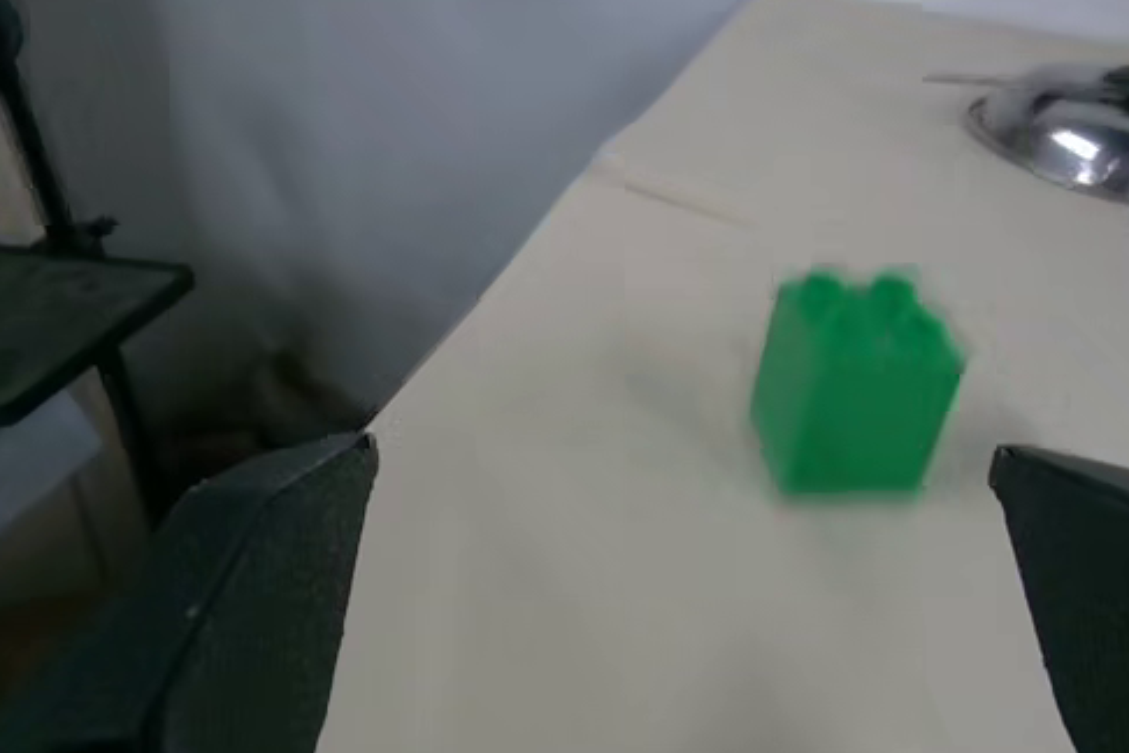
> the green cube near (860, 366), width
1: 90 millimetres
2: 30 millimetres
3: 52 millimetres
3
